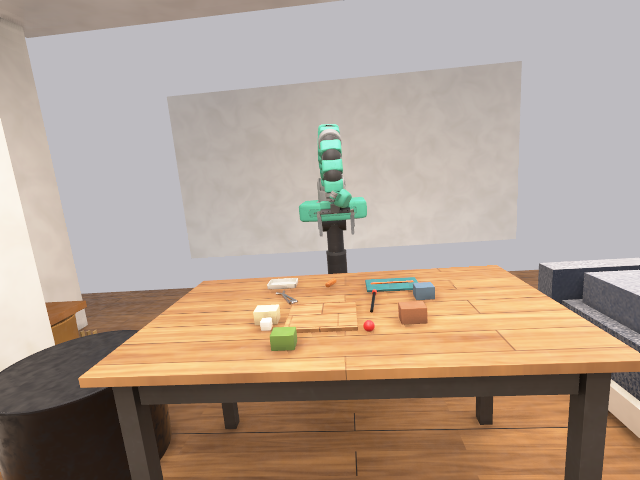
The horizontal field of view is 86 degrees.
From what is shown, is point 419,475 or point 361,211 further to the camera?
point 361,211

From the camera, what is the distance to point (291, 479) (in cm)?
147.4

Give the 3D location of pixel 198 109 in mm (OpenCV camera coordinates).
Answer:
(-1928, -2071, 5468)

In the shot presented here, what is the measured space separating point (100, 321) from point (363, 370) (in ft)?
11.359

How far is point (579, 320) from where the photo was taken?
1.036 m

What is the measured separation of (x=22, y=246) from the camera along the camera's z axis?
6.156 ft

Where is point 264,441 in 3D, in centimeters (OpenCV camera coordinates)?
(-27.4, 99.3, 169.9)

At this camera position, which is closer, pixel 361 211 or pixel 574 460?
pixel 574 460

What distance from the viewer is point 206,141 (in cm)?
555.7

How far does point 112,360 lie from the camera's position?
1.016 metres

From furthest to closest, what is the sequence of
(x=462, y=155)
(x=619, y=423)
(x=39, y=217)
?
(x=462, y=155) > (x=39, y=217) > (x=619, y=423)

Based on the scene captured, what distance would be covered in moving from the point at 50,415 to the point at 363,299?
49.16 inches

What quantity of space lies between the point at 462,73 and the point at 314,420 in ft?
17.069

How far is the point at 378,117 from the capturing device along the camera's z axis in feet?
17.406

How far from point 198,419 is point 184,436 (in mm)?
126

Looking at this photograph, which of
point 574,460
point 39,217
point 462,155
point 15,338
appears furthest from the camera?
point 462,155

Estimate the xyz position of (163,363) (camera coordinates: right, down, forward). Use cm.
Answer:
(-44.3, 35.0, 97.6)

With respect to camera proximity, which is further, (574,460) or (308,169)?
(308,169)

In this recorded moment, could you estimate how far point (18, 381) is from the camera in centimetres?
147.8

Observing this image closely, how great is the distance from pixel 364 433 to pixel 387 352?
0.998 metres

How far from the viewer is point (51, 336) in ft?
6.631

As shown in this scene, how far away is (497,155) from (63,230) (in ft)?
18.484

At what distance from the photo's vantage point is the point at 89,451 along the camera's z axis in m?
1.364
